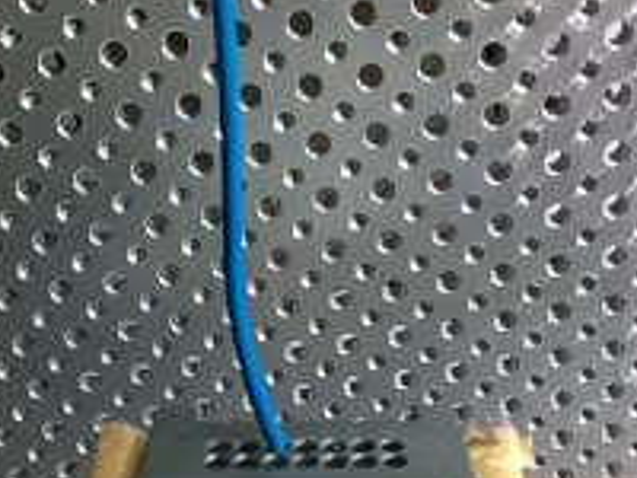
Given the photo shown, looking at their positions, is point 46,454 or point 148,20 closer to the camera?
point 148,20

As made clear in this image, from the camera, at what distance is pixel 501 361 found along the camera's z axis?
1.237 ft

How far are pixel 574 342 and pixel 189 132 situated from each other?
0.17 metres

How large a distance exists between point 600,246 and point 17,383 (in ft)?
0.74

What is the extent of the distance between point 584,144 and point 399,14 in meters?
0.08

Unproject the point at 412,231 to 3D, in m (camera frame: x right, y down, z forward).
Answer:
(0.034, -0.003, 0.345)

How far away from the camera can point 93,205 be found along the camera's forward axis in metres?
0.33

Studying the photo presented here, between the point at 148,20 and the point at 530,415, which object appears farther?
the point at 530,415

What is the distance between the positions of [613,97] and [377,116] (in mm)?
81

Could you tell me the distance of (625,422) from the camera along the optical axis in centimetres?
38.7

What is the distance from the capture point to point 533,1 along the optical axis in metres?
0.31

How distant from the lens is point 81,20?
0.31m

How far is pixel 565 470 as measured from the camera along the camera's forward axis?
15.61 inches

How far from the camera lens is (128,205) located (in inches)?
13.30

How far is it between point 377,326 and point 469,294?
0.04m

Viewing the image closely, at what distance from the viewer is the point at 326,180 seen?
1.097ft

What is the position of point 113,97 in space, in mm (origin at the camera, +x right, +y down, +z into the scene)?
(-67, -46, 318)

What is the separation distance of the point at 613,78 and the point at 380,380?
139 mm

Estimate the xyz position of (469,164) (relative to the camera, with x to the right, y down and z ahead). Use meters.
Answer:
(0.052, -0.026, 0.335)

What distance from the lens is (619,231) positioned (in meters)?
0.35

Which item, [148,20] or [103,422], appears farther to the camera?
[103,422]
